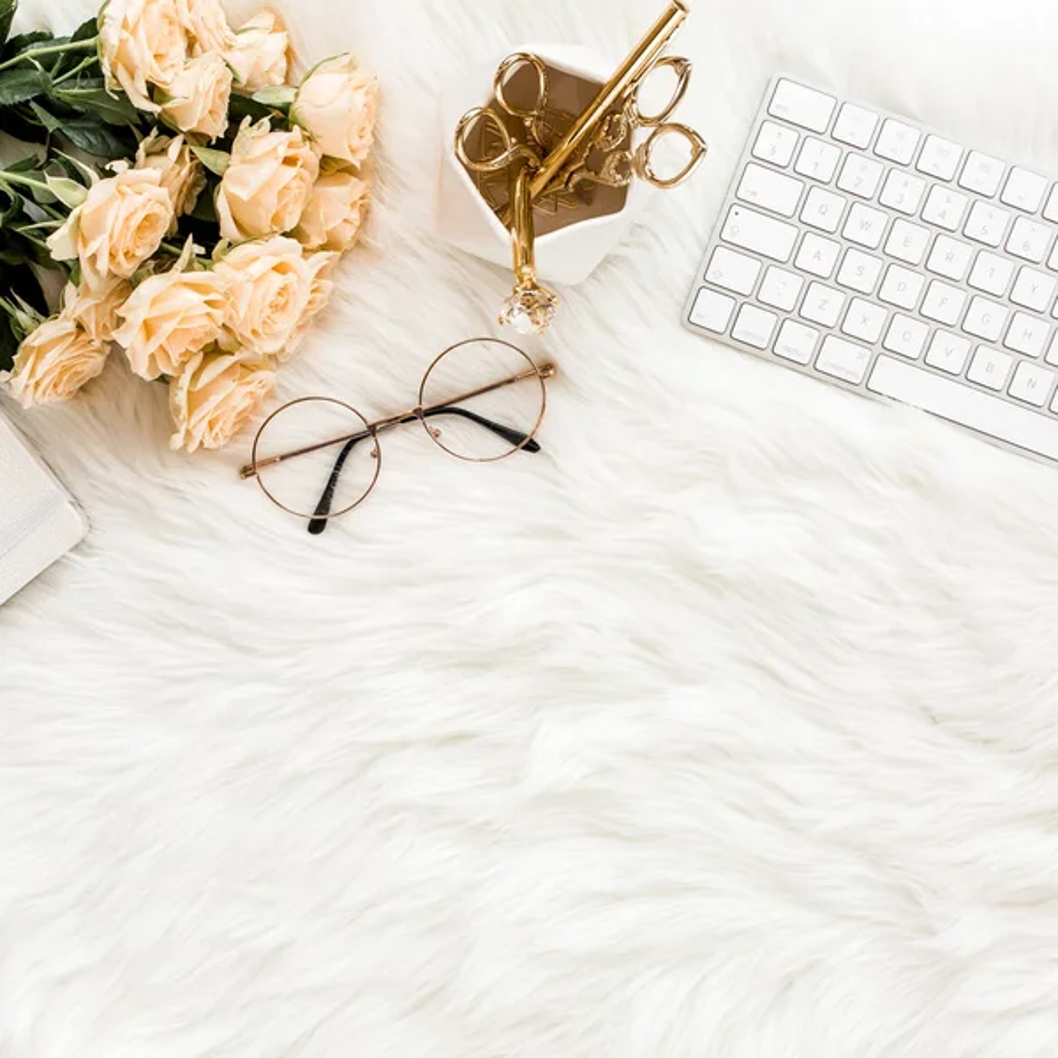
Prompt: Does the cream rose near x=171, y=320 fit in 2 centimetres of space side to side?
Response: no

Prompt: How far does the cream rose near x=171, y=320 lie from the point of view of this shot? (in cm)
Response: 60.7

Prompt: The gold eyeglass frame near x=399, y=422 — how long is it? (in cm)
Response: 14.2

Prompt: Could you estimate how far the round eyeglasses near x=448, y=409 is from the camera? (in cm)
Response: 68.9

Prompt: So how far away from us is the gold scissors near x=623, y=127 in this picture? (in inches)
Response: 23.9

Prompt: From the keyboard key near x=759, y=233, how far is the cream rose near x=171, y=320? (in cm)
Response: 24.6

